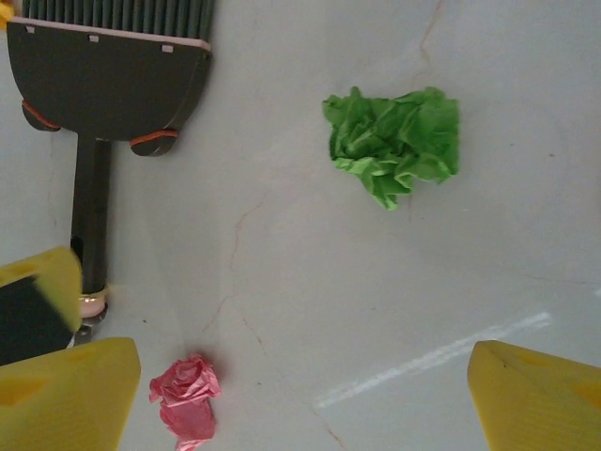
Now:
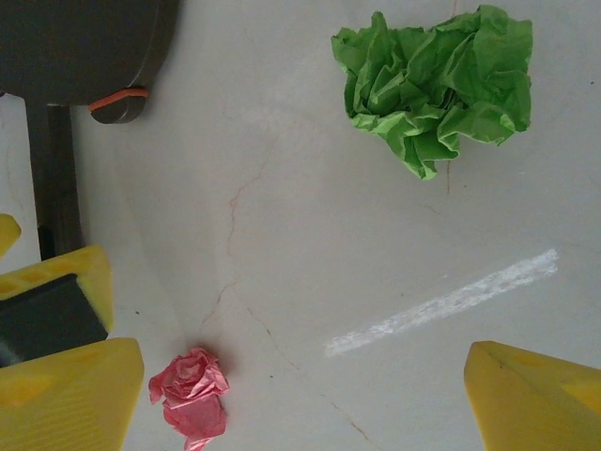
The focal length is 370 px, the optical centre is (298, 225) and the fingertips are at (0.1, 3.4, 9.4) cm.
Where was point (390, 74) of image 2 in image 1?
[362, 130]
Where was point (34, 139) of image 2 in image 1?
[80, 165]
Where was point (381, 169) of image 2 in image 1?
[358, 202]
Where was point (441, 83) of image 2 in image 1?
[398, 138]
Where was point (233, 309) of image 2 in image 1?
[230, 319]
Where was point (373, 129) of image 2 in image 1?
[349, 169]
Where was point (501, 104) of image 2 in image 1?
[441, 156]
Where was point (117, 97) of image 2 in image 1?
[154, 136]
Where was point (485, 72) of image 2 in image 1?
[429, 132]
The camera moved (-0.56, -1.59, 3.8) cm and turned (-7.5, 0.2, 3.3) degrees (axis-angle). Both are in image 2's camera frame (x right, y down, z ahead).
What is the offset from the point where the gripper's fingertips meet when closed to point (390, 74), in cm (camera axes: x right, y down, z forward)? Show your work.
Same point in image 1: (362, 130)
Lens distortion: small
With the camera's turn undone = (362, 130) rotated by (7.5, -0.2, -3.3) degrees = (356, 73)
Disparity in x = 356 - 390 = -34 px
Pixels from centre = 356 - 298 = 58 px
Depth = (focal length * move right - pixels from centre * move ahead) / disparity = (370 * (-0.56) - 58 * 3.8) / (-34) = (-207.2 - 220.4) / (-34) = -427.6 / (-34) = 12.6 cm
Right of the camera = (x - centre x) * depth / focal length = (390 - 298) * 12.6 / 370 = 3.1 cm
Down from the camera = (y - centre y) * depth / focal length = (74 - 225) * 12.6 / 370 = -5.1 cm
From the fingertips = (right, down, depth) - fingertips = (3.1, -5.1, 12.6) - (0.1, 3.4, 9.4) = (3.0, -8.5, 3.2) cm
Between the fingers? no
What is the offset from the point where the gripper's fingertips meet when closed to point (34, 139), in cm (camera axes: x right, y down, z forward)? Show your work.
Same point in image 1: (80, 165)
Lens distortion: small
With the camera's turn undone = (80, 165) rotated by (7.5, -0.2, -3.3) degrees = (67, 127)
Disparity in x = 67 - 34 = 33 px
Pixels from centre = 67 - 298 = -231 px
Depth = (focal length * move right - pixels from centre * move ahead) / disparity = (370 * (-0.56) - (-231) * 3.8) / 33 = (-207.2 - (-877.8)) / 33 = 670.6 / 33 = 20.3 cm
Right of the camera ~ -14.7 cm
Down from the camera ~ -4.8 cm
From the fingertips = (right, down, depth) - fingertips = (-14.7, -4.8, 20.3) - (0.1, 3.4, 9.4) = (-14.8, -8.2, 10.9) cm
Between the fingers? no
